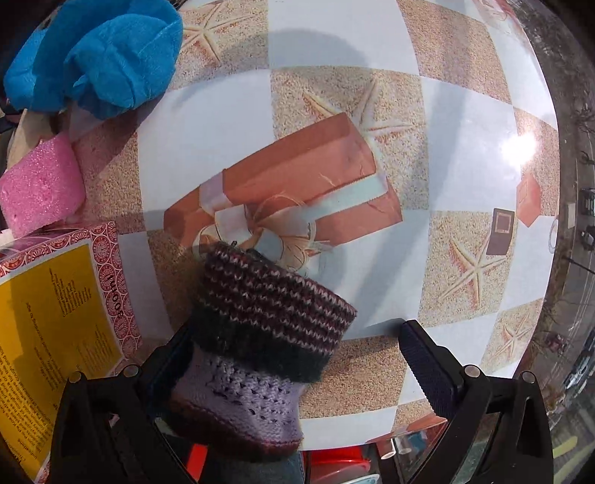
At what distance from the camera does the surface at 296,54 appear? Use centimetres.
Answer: Approx. 7.7 centimetres
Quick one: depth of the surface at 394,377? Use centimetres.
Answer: Approx. 12.0 centimetres
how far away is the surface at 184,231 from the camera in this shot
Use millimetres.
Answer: Approx. 99 millimetres
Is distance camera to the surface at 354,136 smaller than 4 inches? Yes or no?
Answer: Yes
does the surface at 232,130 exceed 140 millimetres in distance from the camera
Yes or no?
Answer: No
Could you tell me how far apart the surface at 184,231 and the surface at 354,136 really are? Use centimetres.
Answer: Approx. 8.6 centimetres
